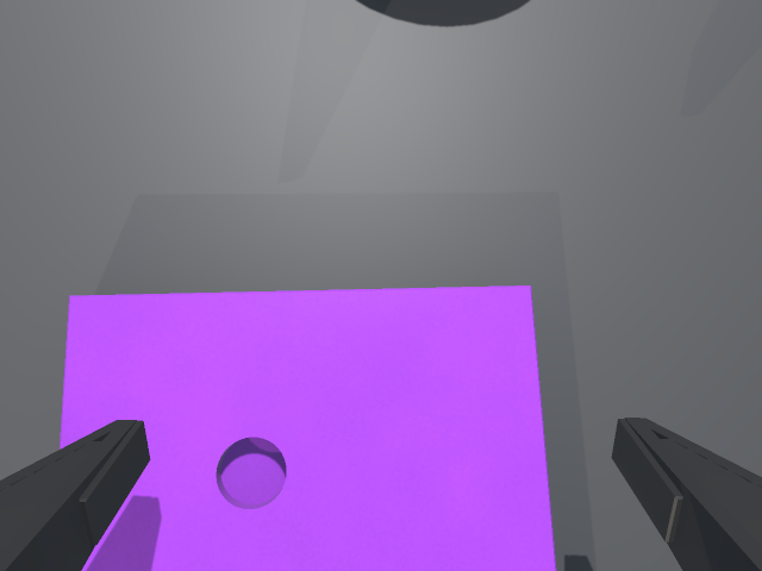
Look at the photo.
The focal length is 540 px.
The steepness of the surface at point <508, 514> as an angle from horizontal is 0 deg.
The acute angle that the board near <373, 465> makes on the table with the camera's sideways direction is 88 deg.
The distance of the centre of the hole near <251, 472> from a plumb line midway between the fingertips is 1.1 in.
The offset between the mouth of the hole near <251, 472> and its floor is 0.2 in.
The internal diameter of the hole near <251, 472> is 0.6 in.
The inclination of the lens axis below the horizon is 78 deg.
